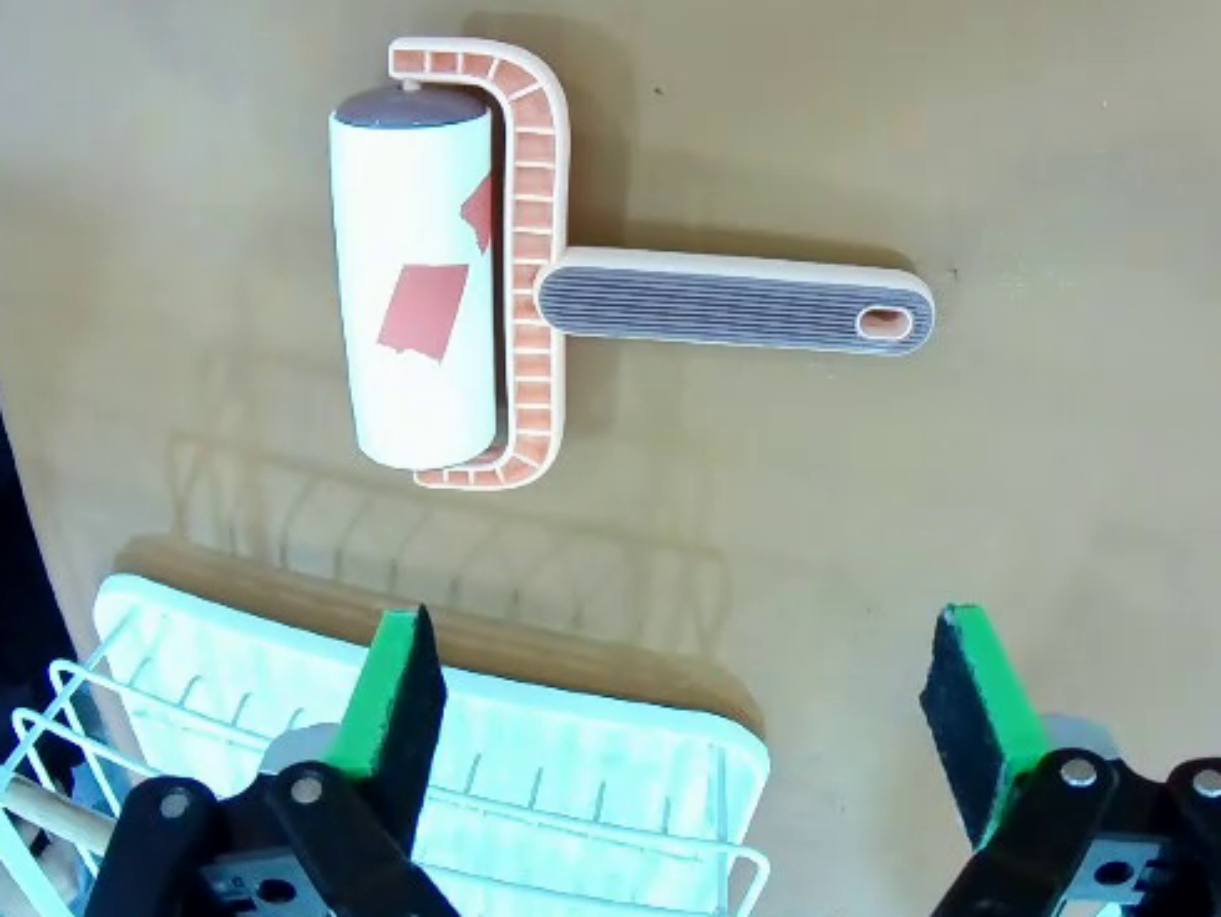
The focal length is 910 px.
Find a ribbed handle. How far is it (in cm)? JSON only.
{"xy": [728, 307], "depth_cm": 24.9}
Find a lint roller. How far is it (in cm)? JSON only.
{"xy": [442, 302], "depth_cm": 23.5}
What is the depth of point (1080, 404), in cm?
28.1
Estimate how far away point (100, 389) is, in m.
0.307
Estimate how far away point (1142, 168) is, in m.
0.242
